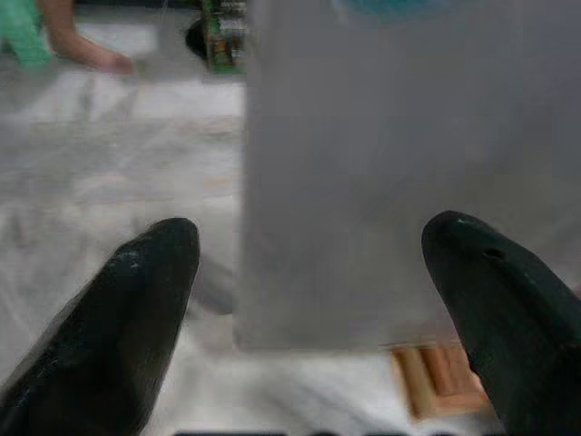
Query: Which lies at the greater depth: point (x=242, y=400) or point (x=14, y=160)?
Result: point (x=14, y=160)
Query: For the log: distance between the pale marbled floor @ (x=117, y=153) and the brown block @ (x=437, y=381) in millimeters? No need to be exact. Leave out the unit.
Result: 892
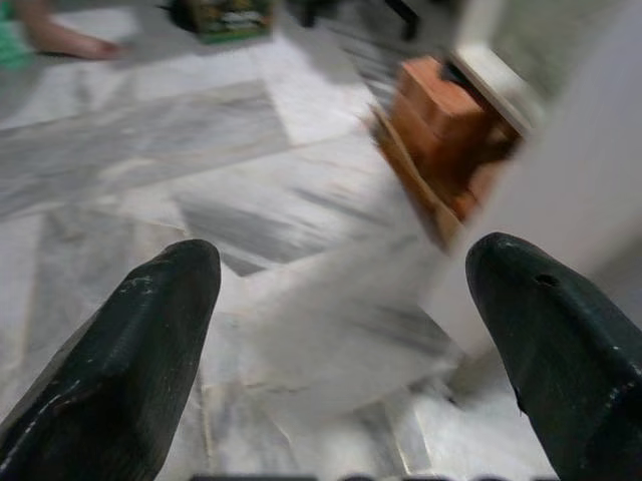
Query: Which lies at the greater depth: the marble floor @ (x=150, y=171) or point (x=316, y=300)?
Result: marble floor @ (x=150, y=171)
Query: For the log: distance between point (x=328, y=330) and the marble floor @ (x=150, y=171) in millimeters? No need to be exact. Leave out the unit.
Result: 554
